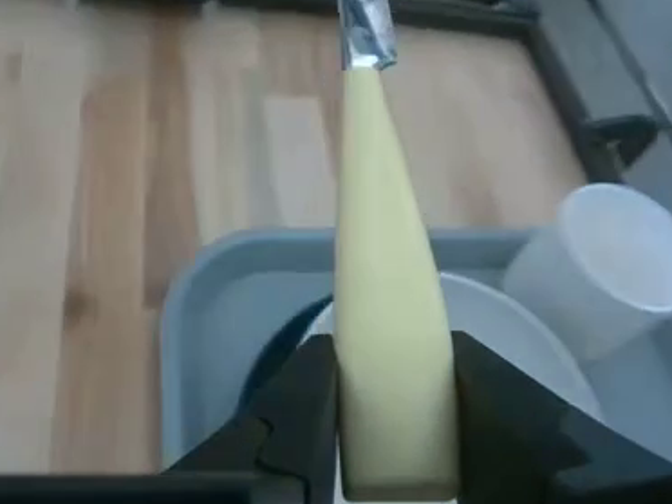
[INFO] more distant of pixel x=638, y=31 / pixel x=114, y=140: Pixel x=638, y=31
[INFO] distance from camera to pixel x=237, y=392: 320 mm
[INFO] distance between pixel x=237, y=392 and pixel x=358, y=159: 236 mm
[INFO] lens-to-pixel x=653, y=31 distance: 2335 mm
